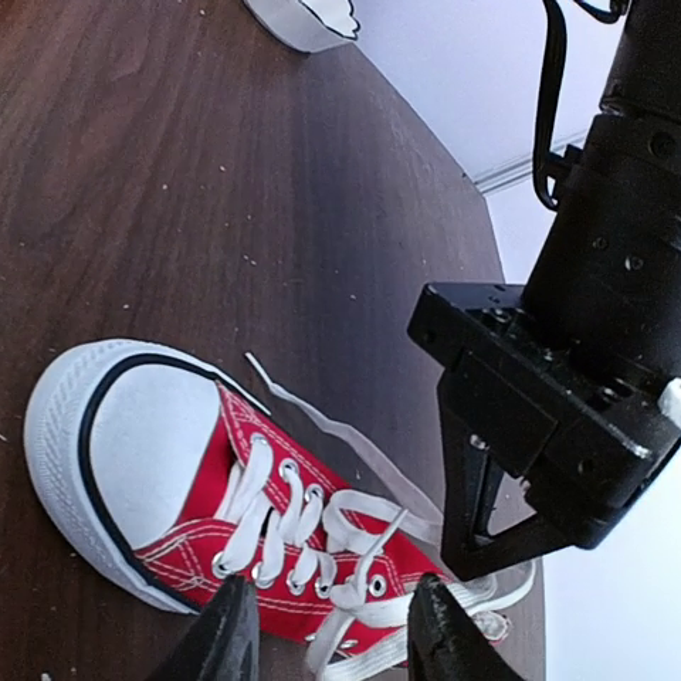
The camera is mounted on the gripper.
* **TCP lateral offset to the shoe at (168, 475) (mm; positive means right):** -48
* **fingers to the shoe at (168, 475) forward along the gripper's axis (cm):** 4
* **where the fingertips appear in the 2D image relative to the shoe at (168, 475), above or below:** below
